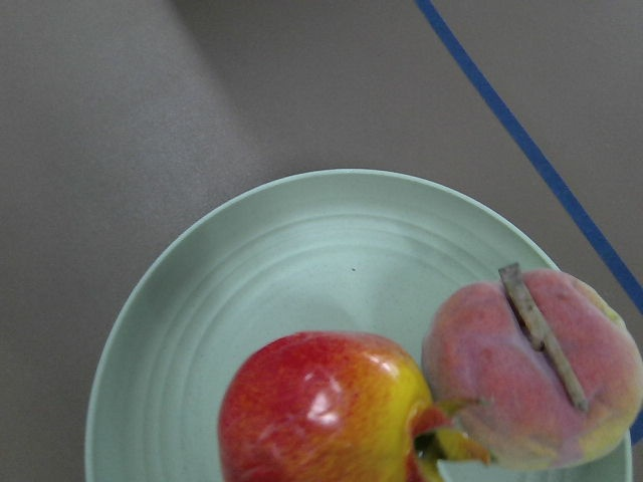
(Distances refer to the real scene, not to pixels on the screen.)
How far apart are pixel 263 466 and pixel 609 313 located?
0.14 m

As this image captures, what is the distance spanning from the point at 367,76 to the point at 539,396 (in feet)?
0.66

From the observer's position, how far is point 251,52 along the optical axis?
0.923 ft

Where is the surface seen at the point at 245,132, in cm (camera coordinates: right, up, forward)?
(-4.3, 6.1, 26.4)

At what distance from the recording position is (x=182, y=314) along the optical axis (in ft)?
0.71

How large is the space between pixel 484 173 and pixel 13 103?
27.0cm

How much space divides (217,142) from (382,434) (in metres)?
0.18

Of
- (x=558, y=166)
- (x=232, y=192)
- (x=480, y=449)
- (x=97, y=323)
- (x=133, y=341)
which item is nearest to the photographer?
(x=480, y=449)

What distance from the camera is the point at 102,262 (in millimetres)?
236

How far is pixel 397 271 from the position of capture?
0.24m

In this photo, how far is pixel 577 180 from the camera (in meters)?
0.27

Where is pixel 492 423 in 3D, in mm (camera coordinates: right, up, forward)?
(60, -65, 163)

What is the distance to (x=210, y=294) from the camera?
22.2 cm

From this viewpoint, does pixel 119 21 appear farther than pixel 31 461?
Yes

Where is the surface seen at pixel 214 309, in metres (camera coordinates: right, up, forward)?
(-0.051, -0.034, 0.222)

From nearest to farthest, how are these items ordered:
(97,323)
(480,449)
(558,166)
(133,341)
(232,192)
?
(480,449)
(133,341)
(97,323)
(232,192)
(558,166)

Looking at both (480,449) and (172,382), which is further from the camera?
(172,382)

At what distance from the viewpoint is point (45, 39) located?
0.27 m

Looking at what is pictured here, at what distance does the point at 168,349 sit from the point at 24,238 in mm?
100

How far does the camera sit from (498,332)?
171 mm

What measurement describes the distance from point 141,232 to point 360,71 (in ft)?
0.52

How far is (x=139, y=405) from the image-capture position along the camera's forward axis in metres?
0.20

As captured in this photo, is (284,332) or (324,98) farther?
(324,98)
